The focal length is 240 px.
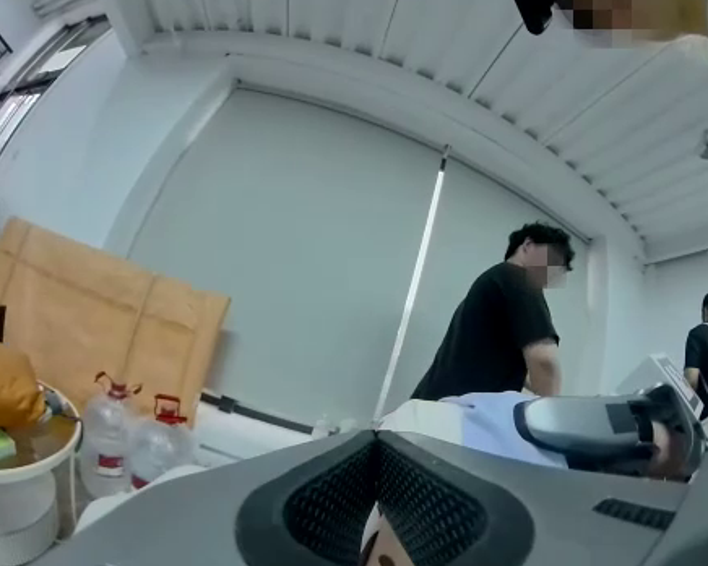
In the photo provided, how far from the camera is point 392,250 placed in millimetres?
1643

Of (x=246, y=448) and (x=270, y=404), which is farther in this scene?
(x=270, y=404)

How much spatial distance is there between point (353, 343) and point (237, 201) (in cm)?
120.4

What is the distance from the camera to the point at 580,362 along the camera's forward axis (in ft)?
5.434

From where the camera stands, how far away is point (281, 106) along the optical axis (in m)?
1.815

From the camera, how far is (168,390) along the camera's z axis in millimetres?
985

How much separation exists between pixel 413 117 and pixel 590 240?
2283 millimetres

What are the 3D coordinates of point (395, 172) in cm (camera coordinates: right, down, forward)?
(30.6, -85.4, 180.2)

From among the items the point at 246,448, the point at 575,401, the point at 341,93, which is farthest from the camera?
the point at 341,93

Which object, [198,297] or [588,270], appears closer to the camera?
[198,297]

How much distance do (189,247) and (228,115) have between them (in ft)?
3.834

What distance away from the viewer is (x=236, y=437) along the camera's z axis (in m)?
1.047

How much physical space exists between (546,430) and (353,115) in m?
2.329

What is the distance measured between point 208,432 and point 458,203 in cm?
225.1

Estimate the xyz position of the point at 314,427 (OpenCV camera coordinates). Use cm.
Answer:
(-23.6, 80.7, 123.1)

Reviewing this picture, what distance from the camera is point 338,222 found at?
163.0cm

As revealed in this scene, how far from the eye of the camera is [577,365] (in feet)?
5.392

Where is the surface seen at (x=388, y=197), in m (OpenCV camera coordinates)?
(0.247, -0.630, 1.739)

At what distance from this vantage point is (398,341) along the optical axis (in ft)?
4.924

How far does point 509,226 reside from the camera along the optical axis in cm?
186.4

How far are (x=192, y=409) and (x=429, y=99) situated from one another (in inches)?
101.93

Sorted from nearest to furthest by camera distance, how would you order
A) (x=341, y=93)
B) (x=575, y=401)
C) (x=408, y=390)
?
(x=575, y=401)
(x=408, y=390)
(x=341, y=93)

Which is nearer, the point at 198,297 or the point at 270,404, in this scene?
the point at 198,297
